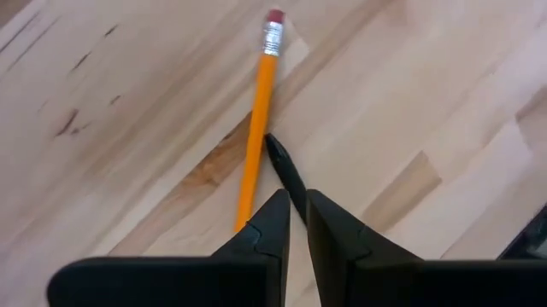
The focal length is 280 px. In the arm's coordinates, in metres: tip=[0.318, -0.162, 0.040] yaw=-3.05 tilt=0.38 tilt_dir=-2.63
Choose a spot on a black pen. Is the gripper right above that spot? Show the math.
Black pen: pixel (279, 158)
Going straight down, the gripper lands at: (268, 178)
Error right in the picture ~ 0.004 m
Error up in the picture ~ 0.012 m
Picture right, in the arm's axes = (cos(yaw), sin(yaw)) = (cos(-3.05), sin(-3.05)) = (-0.996, -0.091)
Picture up, in the arm's axes = (-sin(yaw), cos(yaw)) = (0.091, -0.996)
Move = error right * picture right + error up * picture up = 0.004 * (-0.996, -0.091) + 0.012 * (0.091, -0.996) = (-0.003, -0.012) m
New position = tip + move = (0.318, -0.162) + (-0.003, -0.012) = (0.315, -0.174) m
Length of the move = sqrt((-0.003)**2 + (-0.012)**2) = 0.012 m
Lined up (within 0.02 m)? 0.012 < 0.02, so yes
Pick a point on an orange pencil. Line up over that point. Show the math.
Orange pencil: pixel (274, 21)
Going straight down, the gripper lands at: (268, 178)
Error right in the picture ~ 0.002 m
Error up in the picture ~ 0.077 m
Picture right, in the arm's axes = (cos(yaw), sin(yaw)) = (cos(-3.05), sin(-3.05)) = (-0.996, -0.091)
Picture up, in the arm's axes = (-sin(yaw), cos(yaw)) = (0.091, -0.996)
Move = error right * picture right + error up * picture up = 0.002 * (-0.996, -0.091) + 0.077 * (0.091, -0.996) = (0.005, -0.077) m
New position = tip + move = (0.318, -0.162) + (0.005, -0.077) = (0.323, -0.239) m
Length of the move = sqrt(0.005**2 + (-0.077)**2) = 0.077 m
Lined up before the move (within 0.02 m)? 0.077 >= 0.02, so no
